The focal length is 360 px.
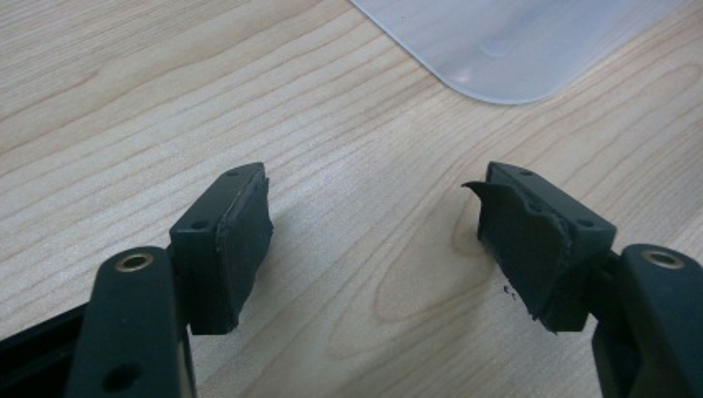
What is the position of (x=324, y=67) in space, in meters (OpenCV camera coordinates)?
(-0.010, -0.050, 0.136)

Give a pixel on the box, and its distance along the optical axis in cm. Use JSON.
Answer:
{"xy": [513, 42], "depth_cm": 14.3}

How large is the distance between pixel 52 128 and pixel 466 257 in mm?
144

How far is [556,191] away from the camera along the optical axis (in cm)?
8.0

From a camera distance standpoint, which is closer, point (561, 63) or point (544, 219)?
point (544, 219)

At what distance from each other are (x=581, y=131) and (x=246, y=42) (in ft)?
0.424

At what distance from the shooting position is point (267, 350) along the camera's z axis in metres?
0.095

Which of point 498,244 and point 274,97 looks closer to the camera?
point 498,244

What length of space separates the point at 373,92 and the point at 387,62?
16 millimetres

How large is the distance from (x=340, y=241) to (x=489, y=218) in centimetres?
4.2

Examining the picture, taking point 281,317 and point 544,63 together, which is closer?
point 281,317

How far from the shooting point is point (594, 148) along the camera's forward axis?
124mm

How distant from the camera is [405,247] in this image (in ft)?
0.353

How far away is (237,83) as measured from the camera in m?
0.132

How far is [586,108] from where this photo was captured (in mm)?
131

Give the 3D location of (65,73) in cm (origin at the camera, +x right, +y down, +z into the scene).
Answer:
(-10.6, -4.7, 13.3)

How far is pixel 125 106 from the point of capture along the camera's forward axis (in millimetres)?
127

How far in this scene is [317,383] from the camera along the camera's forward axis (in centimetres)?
9.2
